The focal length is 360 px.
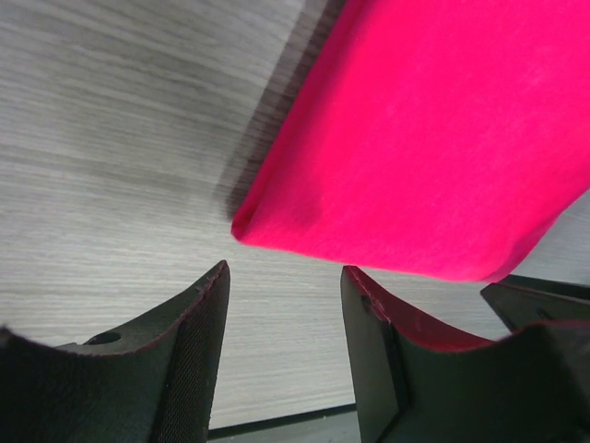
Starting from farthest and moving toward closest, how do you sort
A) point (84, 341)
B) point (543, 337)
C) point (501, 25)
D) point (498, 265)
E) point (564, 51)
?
point (498, 265)
point (84, 341)
point (564, 51)
point (501, 25)
point (543, 337)

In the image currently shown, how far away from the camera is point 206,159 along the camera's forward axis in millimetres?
149

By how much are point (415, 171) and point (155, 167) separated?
119mm

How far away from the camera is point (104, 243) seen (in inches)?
6.12

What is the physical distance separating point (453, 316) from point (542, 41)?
0.260 m

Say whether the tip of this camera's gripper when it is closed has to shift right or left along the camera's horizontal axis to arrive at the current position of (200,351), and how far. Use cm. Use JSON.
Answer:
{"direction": "left", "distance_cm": 2.2}

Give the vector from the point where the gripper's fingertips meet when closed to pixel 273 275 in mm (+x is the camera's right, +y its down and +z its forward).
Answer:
(-10, 12, 61)

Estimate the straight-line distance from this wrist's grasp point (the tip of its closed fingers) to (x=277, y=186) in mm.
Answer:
35

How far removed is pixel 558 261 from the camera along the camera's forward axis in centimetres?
36.4

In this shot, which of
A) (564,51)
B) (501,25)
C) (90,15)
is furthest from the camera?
(564,51)

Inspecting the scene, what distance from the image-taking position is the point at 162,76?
0.124 metres

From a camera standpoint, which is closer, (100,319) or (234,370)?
(100,319)

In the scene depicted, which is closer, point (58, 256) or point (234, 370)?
point (58, 256)

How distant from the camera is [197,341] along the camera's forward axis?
0.300 feet

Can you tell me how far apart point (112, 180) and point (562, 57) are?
20.7cm

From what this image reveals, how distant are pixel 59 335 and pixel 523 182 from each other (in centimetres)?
26.9

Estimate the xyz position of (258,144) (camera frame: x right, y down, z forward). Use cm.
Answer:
(-1.6, -3.4, 15.4)

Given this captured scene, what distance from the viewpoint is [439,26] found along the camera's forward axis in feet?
0.442

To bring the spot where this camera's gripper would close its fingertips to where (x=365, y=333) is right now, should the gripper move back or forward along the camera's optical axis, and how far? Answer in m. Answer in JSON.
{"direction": "back", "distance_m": 0.053}

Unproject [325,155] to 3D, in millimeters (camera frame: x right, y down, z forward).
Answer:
(13, -29, 152)

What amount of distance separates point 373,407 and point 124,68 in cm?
12.6

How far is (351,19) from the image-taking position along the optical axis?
12.8 cm

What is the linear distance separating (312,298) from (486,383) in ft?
0.649

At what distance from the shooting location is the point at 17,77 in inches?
4.28

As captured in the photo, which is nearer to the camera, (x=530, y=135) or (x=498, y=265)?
(x=530, y=135)

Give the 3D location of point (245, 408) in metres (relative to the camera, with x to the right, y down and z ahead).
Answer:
(-0.043, 0.157, 0.305)

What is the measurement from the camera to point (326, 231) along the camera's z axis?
17.8cm
